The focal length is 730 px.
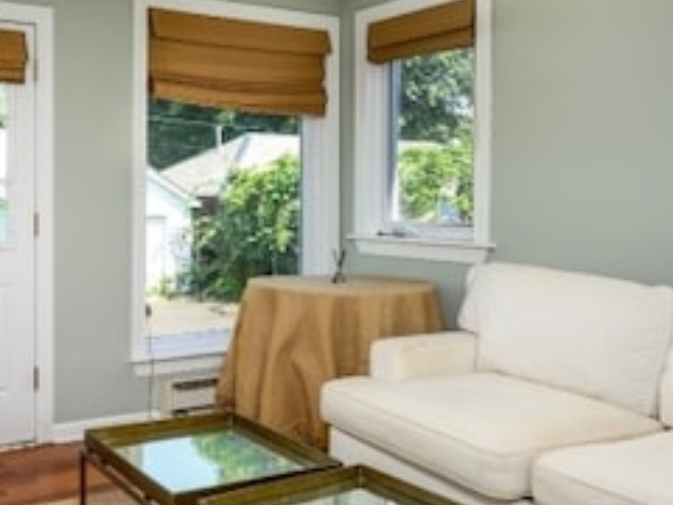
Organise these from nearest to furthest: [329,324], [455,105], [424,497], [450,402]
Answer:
[424,497]
[450,402]
[329,324]
[455,105]

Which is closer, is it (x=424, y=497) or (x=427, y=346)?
(x=424, y=497)

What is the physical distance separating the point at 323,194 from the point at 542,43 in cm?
138

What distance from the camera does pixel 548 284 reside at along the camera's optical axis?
10.5 feet

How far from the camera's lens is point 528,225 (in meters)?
3.66

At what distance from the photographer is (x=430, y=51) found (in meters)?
3.91

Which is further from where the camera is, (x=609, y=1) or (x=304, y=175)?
(x=304, y=175)

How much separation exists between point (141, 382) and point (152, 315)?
355 mm

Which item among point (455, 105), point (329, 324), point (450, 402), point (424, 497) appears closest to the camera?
point (424, 497)

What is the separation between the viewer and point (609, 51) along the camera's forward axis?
11.0 feet

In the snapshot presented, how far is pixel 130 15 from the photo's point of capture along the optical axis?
3447 millimetres

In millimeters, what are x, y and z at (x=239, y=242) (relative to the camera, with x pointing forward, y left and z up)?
(4142, 570, 60)

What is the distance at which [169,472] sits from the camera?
220 cm

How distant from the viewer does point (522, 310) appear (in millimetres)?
3196

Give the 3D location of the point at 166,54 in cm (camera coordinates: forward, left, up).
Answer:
(357, 86, 101)

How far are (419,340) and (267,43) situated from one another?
5.93ft

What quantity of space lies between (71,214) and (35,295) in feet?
1.41

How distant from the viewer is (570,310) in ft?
10.1

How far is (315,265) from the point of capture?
440cm

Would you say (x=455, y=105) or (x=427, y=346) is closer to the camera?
(x=427, y=346)

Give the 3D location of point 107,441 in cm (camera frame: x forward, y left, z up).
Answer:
(231, 75, -62)

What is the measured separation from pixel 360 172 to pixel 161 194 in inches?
45.4

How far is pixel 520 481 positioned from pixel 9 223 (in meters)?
2.26
